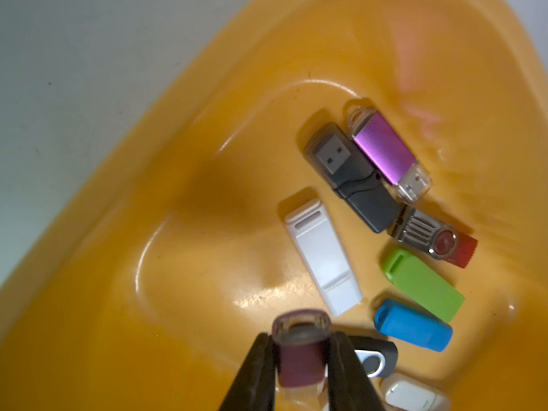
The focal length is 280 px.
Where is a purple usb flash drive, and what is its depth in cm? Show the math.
Position in the image: (300, 361)
Opposite edges: (278, 352), (327, 343)
Span in the image = √((327 − 278)² + (352 − 343)²) = 50 px
Real span ≈ 1.5 cm
Distance = focal length × real span / span in the image = 280 × 1.5 / 50 = 8.4 cm
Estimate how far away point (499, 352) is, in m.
0.182
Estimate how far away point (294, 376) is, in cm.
8.8
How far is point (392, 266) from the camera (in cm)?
14.5
